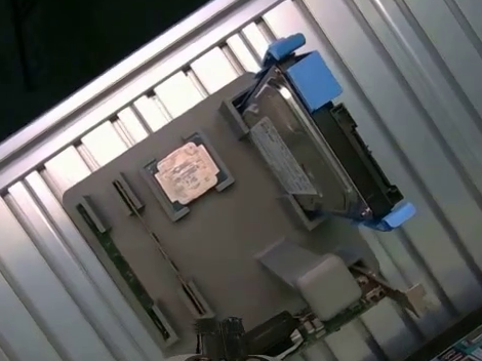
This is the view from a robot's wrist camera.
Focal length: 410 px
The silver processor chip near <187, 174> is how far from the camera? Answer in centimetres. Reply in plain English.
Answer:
Measured from the camera, the silver processor chip near <187, 174> is 34.5 cm away.
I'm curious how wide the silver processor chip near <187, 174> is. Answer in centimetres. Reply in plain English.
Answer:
The width across the silver processor chip near <187, 174> works out to 4.8 cm.
